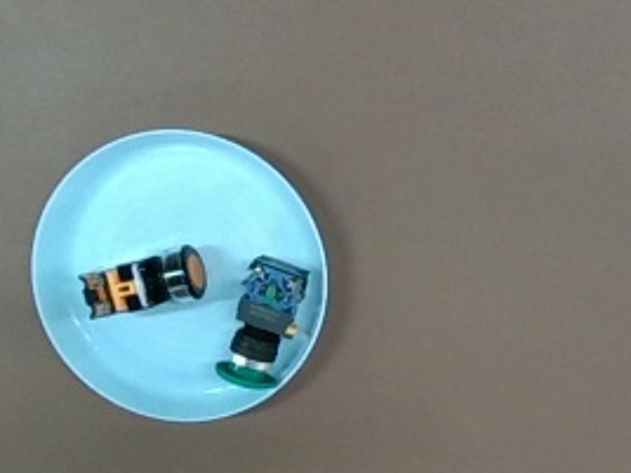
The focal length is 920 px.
Find the real distance, not the image one, between pixel (81, 123) and pixel (257, 323).
(A) 282 mm (B) 170 mm (C) 468 mm (D) 777 mm
B
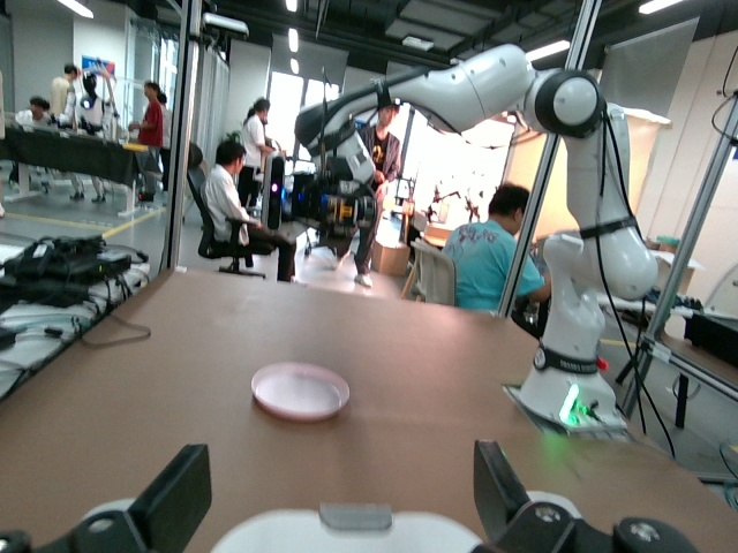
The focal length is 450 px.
Find the real distance, not the image one, between pixel (281, 325) and pixel (501, 479).
(A) 1527 mm (B) 1090 mm (C) 778 mm
B
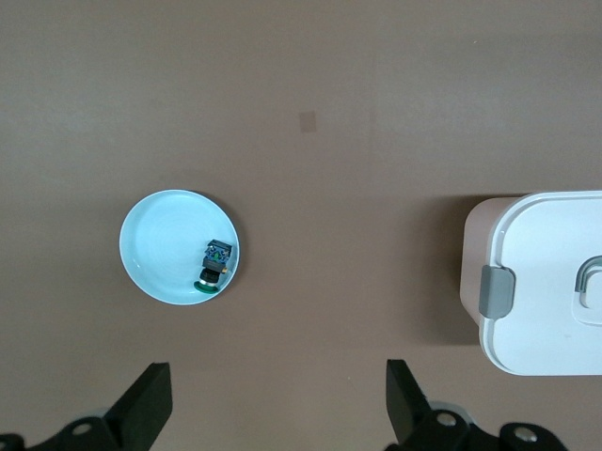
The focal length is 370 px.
Find the real distance, not the image one, between pixel (426, 82) and pixel (387, 251).
(A) 836 mm (B) 260 mm (C) 467 mm
B
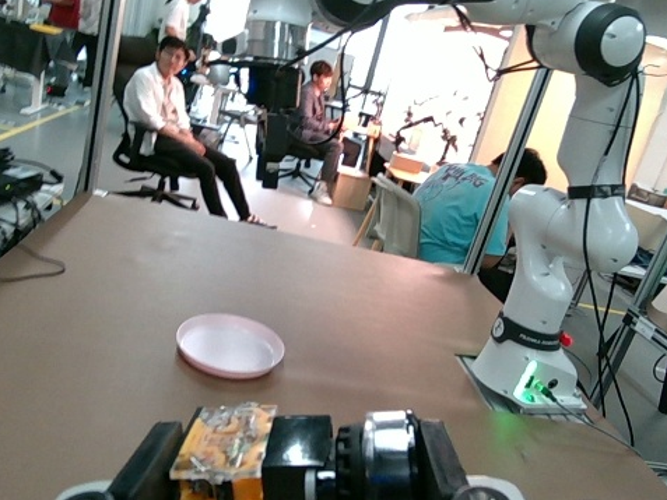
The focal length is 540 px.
Find the real distance, not the image one, between pixel (474, 278) and pixel (501, 435).
(A) 255 mm (B) 463 mm (C) 840 mm (D) 1524 mm
C
